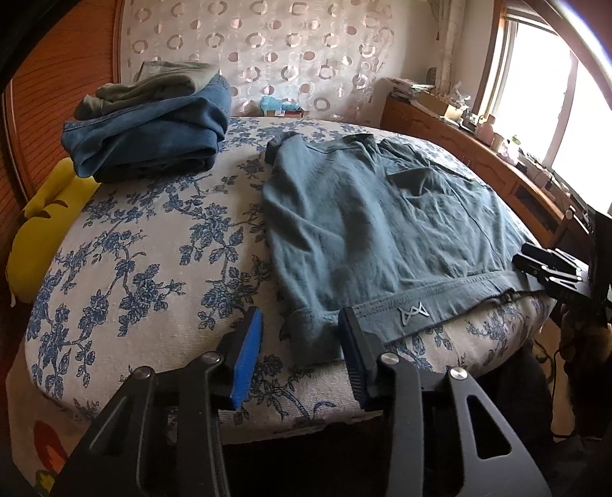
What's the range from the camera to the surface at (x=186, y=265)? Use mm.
approx. 143 mm

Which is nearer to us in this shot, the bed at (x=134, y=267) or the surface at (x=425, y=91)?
the bed at (x=134, y=267)

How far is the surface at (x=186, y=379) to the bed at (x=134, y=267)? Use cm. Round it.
approx. 11 cm

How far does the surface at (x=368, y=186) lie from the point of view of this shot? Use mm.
approx. 237 mm

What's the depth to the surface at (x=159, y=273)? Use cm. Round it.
approx. 14 cm

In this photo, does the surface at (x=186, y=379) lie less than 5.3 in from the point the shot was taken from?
yes

